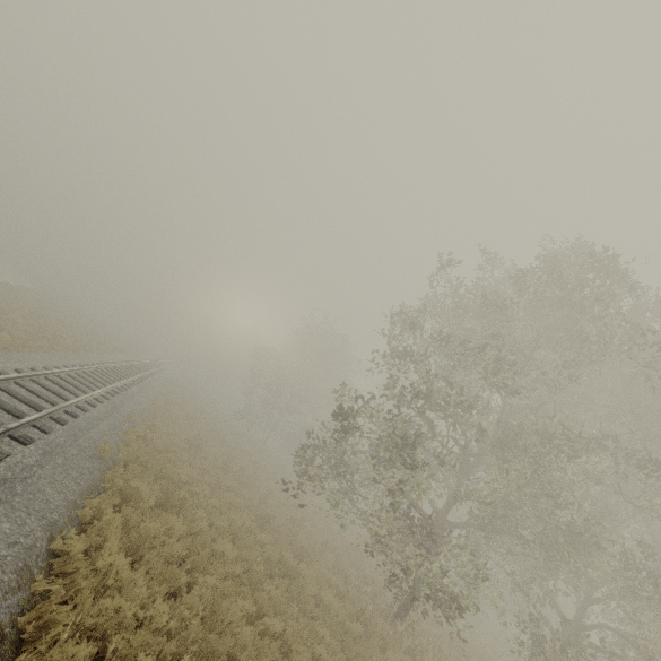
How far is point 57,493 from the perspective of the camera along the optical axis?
721 cm

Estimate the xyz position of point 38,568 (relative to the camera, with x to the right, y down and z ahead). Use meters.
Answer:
(-4.45, 3.66, 5.44)

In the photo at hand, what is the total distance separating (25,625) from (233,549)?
6687 millimetres

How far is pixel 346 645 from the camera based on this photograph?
9.42m

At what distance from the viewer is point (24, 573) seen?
5077mm

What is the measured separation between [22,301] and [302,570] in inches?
1106

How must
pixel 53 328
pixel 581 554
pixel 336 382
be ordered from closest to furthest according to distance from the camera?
pixel 581 554
pixel 53 328
pixel 336 382

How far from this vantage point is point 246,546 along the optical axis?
11.7m

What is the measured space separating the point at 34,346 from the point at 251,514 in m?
13.1

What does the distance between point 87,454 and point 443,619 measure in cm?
1942

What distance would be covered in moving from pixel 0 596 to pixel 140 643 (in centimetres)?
202

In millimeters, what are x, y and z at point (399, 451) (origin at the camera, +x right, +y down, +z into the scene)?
(2041, 3612, 10625)

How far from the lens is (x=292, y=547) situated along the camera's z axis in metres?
14.1

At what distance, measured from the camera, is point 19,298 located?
27.3m

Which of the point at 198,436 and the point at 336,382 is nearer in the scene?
the point at 198,436

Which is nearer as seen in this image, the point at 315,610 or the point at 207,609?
the point at 207,609

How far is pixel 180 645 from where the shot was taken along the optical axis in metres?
5.91

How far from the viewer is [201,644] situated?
594cm

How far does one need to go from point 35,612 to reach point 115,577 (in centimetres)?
176

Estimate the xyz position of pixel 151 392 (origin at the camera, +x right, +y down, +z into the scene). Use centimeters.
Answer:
(-1319, 466, 2661)

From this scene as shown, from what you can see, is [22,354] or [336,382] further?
[336,382]

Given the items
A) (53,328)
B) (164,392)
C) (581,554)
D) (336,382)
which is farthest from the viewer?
(336,382)
